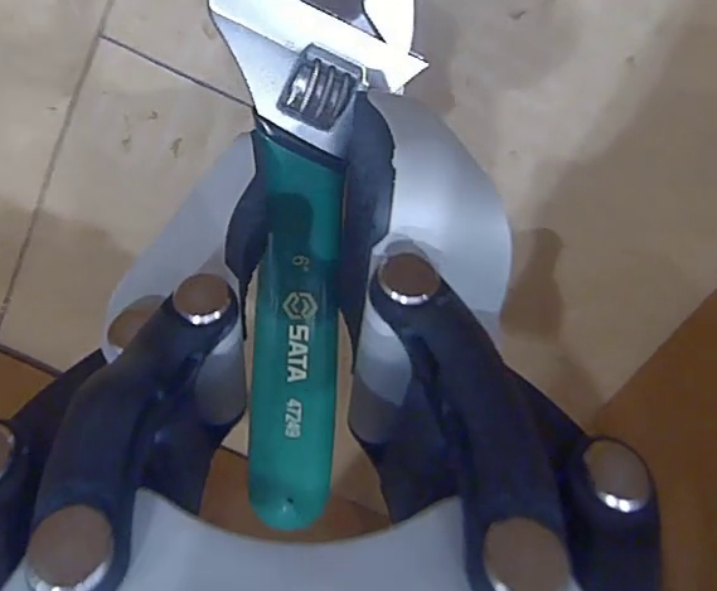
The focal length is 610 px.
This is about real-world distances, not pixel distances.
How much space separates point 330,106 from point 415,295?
0.049 meters

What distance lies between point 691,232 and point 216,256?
0.398 feet

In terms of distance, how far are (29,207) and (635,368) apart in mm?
173

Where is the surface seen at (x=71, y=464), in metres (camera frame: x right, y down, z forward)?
(-0.031, 0.018, 0.069)

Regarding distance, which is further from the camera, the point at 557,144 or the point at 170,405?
the point at 557,144

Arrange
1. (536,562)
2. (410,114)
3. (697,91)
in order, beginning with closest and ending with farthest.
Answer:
(536,562)
(410,114)
(697,91)

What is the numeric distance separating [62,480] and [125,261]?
0.106 meters

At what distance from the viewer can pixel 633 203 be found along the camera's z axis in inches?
5.96

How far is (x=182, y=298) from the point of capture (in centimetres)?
8.7

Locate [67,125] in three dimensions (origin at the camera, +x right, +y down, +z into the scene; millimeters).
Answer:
(-73, -40, 140)

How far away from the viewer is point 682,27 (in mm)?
127

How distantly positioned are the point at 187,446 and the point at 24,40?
104 mm

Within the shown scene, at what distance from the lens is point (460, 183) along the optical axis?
0.105 m

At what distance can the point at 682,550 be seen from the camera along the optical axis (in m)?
0.167

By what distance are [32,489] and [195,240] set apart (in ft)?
0.140

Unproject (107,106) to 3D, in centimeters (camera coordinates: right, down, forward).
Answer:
(-6.1, -4.4, 13.7)

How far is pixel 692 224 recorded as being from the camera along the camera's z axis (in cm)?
15.4

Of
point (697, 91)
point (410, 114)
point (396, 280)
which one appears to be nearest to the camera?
point (396, 280)

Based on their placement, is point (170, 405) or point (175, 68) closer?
point (170, 405)

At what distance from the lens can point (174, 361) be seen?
8.2 cm

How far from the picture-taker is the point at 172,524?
0.068 metres

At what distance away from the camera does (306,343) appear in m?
0.131

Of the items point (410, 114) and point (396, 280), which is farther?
point (410, 114)
